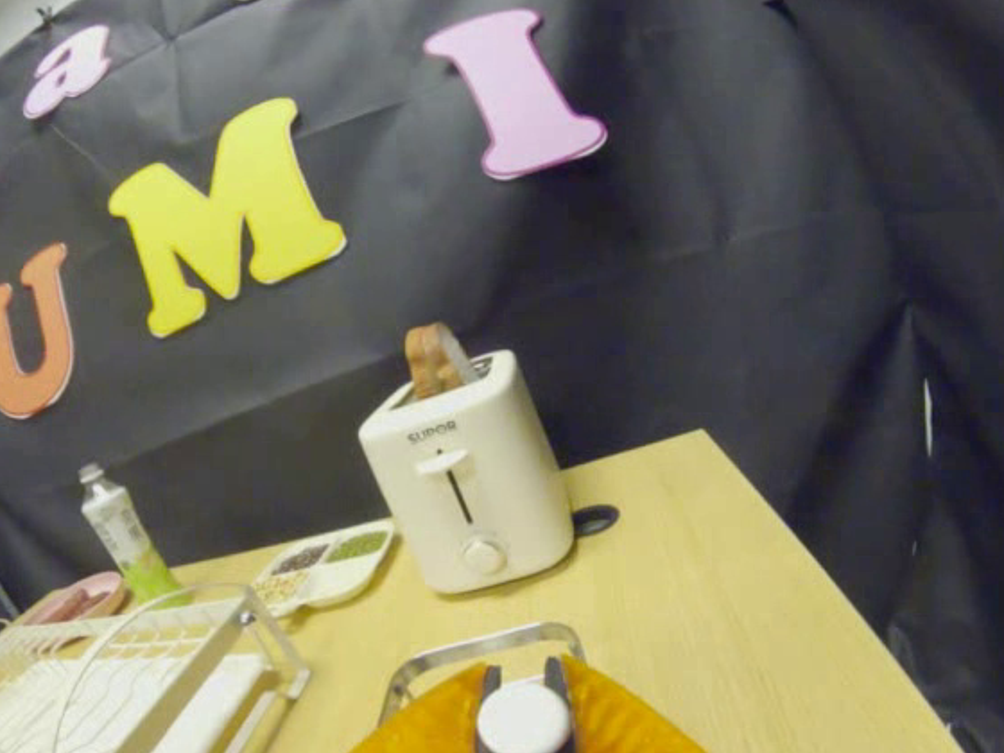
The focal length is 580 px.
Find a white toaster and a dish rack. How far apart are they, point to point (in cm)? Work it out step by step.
White toaster: at (467, 477), depth ~ 38.8 cm
Dish rack: at (119, 705), depth ~ 32.5 cm
Gap in the image plane ~ 35.8 cm
Depth gap = 38.8 - 32.5 = 6.3 cm
Total distance = sqrt(gap in the image plane**2 + depth gap**2) = sqrt(35.8**2 + 6.3**2) = 36.4 cm
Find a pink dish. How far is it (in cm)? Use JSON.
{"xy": [72, 603], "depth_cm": 58.0}
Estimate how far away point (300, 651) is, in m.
0.402
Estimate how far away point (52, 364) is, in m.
0.711
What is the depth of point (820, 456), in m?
0.713
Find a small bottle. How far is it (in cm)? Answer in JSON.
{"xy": [122, 529], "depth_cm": 52.5}
